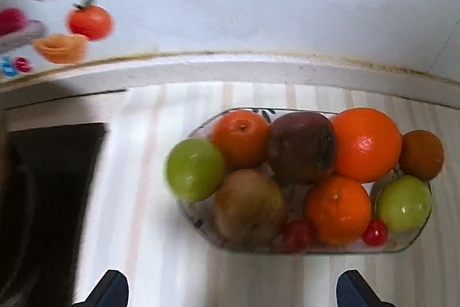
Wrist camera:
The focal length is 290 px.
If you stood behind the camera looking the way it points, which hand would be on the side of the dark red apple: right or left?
right

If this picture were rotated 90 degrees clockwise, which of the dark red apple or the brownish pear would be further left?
the brownish pear

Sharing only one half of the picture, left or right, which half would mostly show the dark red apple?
right

